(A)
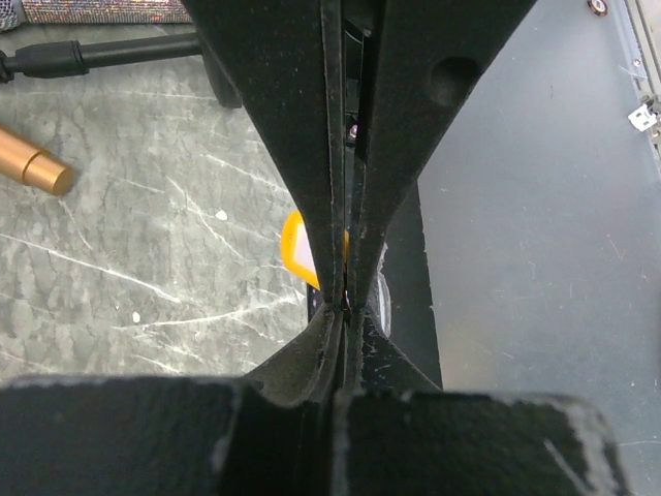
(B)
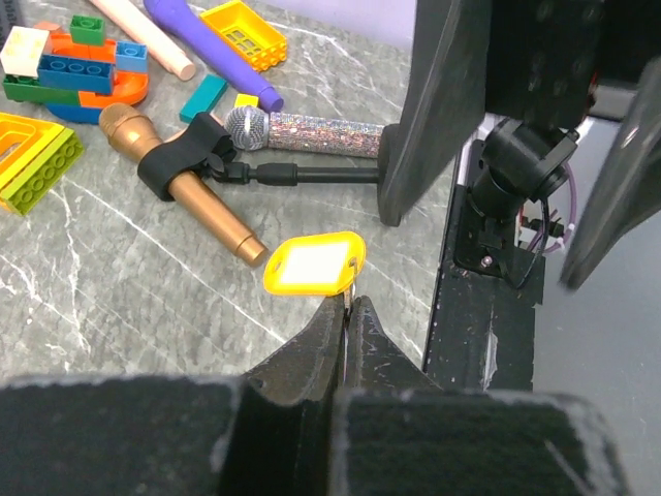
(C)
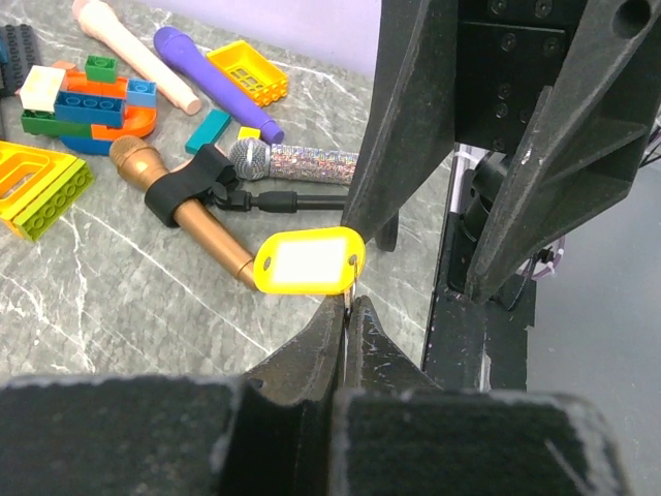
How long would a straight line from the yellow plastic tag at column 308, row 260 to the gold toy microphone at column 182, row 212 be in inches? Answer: 14.9
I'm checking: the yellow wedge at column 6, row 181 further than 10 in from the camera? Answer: yes
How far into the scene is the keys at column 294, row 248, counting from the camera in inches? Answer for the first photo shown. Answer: 6.0
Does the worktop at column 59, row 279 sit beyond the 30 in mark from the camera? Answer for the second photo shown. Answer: no
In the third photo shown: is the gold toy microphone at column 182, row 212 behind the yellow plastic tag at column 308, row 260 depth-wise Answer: yes
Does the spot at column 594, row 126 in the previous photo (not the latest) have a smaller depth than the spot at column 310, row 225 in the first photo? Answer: no
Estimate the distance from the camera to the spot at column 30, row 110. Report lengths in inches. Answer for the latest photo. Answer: 20.2
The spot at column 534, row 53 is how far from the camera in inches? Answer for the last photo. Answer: 5.8
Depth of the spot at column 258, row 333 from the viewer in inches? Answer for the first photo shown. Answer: 14.7
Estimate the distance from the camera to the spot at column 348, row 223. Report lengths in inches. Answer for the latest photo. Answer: 5.6
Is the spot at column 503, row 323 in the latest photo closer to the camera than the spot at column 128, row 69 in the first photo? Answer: no
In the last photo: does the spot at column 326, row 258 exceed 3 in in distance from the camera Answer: yes
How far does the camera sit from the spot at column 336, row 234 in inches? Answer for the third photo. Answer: 5.5
